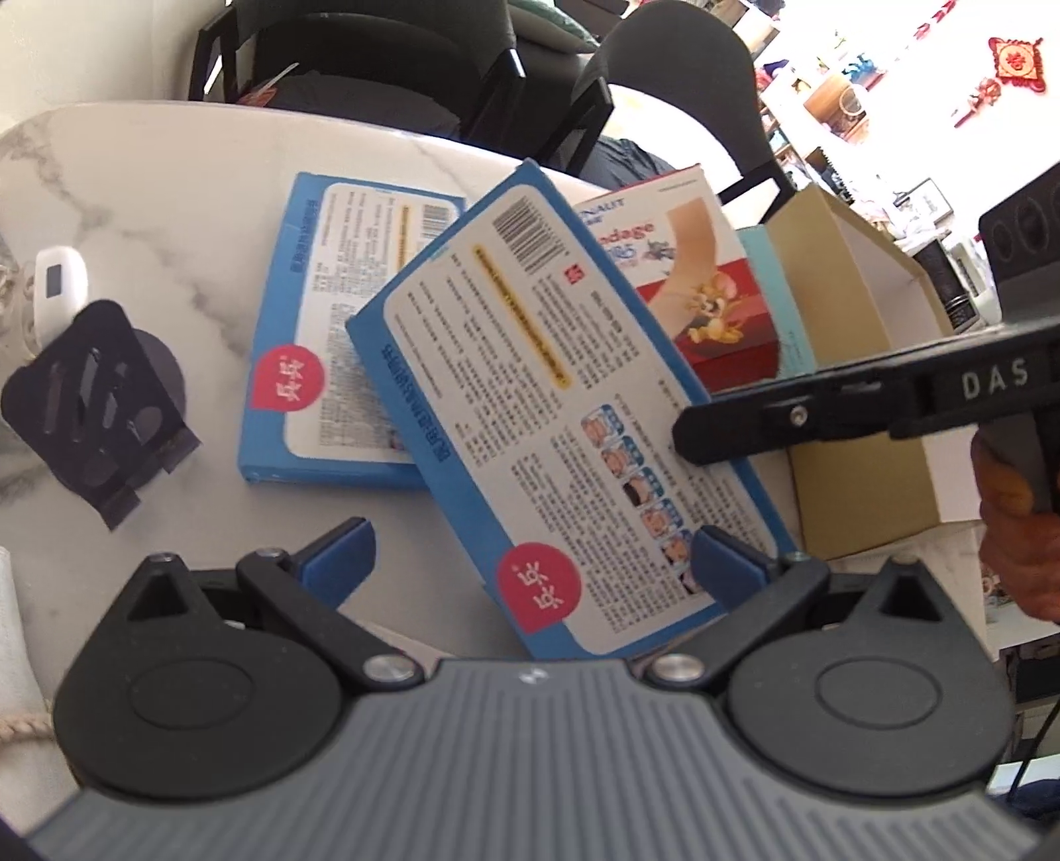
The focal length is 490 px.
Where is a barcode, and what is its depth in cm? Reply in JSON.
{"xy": [521, 225], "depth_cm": 16.9}
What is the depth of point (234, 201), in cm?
23.9
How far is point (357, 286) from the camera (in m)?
0.23
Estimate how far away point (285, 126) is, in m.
0.28
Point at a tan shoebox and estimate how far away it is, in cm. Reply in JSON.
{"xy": [866, 300], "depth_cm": 28.8}
